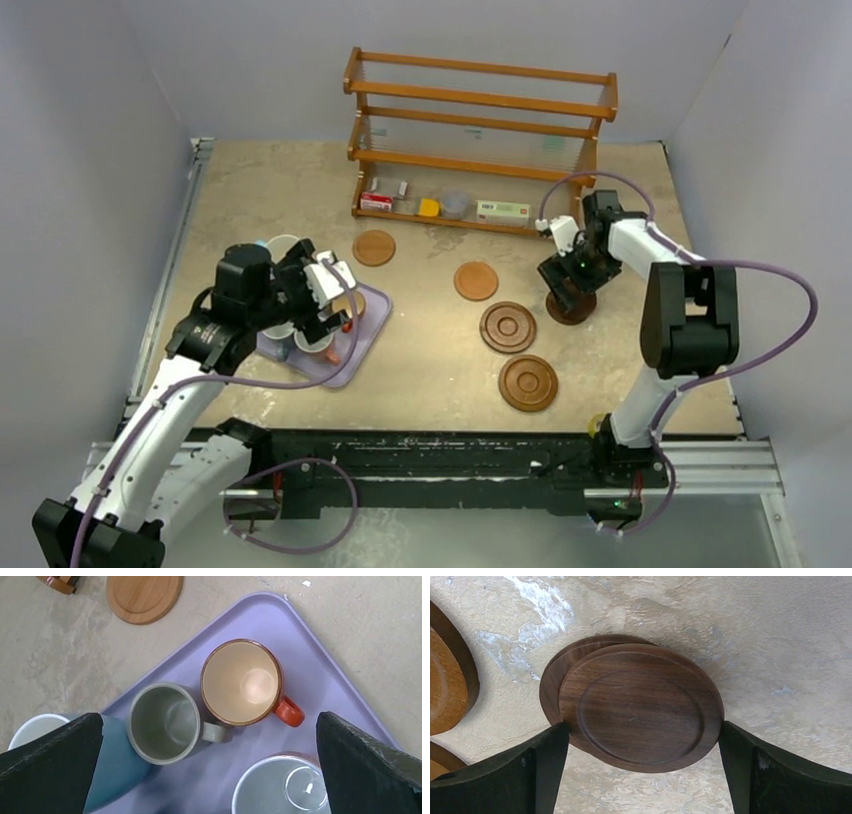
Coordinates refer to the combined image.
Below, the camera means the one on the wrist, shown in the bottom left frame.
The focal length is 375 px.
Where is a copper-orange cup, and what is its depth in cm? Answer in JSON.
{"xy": [242, 681], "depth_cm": 32.7}
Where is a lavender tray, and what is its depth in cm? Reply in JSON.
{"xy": [320, 690], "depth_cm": 31.2}
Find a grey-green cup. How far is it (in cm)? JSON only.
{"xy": [164, 725], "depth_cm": 34.6}
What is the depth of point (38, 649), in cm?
43.4
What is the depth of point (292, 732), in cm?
31.5
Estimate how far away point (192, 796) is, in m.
0.34
